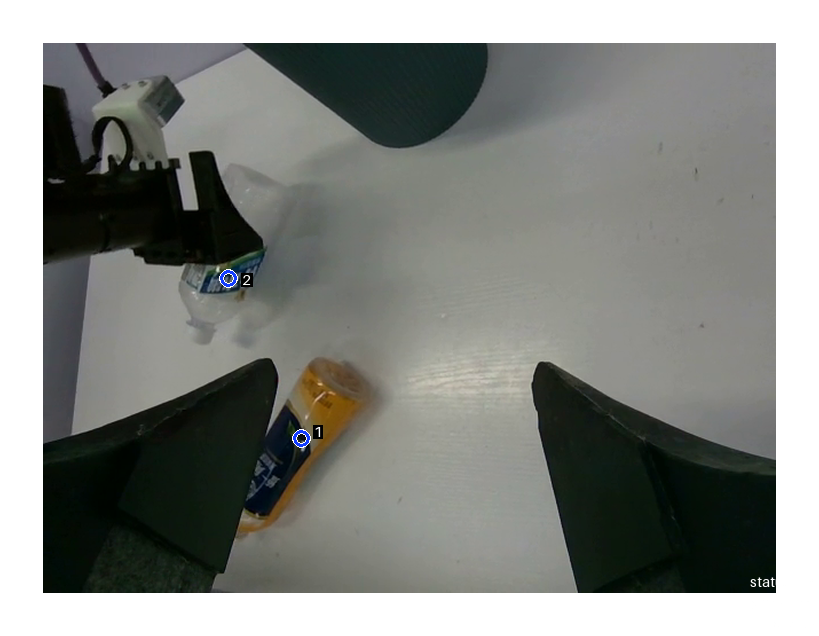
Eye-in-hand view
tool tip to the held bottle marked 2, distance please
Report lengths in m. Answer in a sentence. From the fingertips, the distance to the held bottle marked 2 comes to 0.380m.
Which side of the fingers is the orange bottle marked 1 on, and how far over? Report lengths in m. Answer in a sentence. The TCP must translate sideways to align with the orange bottle marked 1, by 0.103m left.
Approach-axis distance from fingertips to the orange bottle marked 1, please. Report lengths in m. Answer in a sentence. The forward offset of the orange bottle marked 1 from the gripper's fingertips along the gripper's pointing direction is 0.096m.
